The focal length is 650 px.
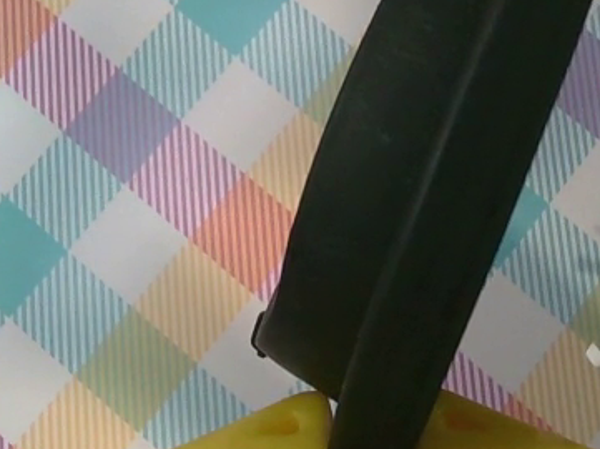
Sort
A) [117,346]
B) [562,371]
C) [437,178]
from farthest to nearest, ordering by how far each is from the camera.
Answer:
1. [117,346]
2. [562,371]
3. [437,178]

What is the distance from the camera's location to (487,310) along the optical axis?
65.5 centimetres

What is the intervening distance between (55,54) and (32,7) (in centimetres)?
5.9

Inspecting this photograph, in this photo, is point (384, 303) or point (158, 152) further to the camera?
point (158, 152)

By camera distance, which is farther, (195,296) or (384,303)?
(195,296)

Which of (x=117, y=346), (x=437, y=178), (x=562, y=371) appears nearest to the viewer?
(x=437, y=178)

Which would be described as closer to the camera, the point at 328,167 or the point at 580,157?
the point at 328,167

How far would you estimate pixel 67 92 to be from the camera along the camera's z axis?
2.327 feet

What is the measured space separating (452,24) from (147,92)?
25.89 inches

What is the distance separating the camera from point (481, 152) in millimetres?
67

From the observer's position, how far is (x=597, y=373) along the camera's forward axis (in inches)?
25.19

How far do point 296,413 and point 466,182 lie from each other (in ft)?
0.122

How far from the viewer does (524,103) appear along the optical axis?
6.6 centimetres

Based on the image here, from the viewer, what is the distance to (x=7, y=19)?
0.719 m

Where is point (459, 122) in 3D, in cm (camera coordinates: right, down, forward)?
(1.7, -1.1, 6.8)

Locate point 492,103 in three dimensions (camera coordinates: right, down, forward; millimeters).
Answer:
(20, -13, 67)

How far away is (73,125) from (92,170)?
0.053m

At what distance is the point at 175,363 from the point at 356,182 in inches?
24.74

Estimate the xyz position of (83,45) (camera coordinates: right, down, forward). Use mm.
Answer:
(-230, -192, 711)

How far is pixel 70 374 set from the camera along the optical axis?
69.0 cm

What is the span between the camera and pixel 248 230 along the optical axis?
683 millimetres

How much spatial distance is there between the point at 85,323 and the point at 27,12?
33.8cm

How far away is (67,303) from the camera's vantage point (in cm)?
69.5
